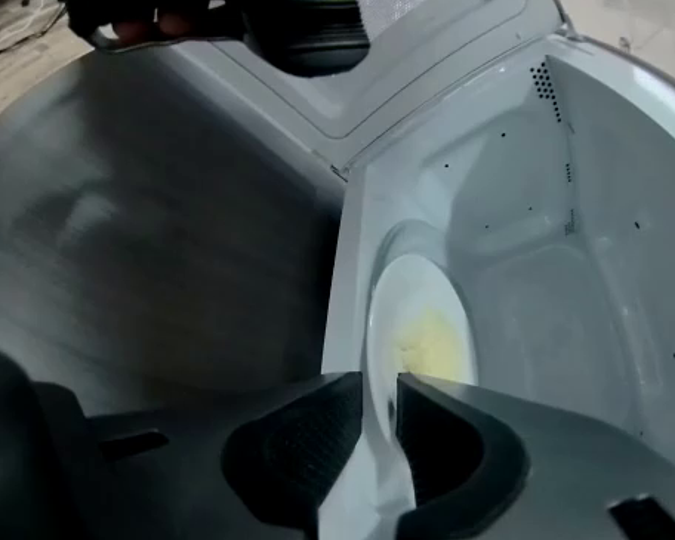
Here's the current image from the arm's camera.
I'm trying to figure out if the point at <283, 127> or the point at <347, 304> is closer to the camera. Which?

The point at <347, 304>.

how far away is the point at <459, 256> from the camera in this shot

Approx. 28.5 cm.

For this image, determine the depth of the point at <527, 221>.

Approx. 23.2 cm.

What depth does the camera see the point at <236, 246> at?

Approx. 14.8 cm.

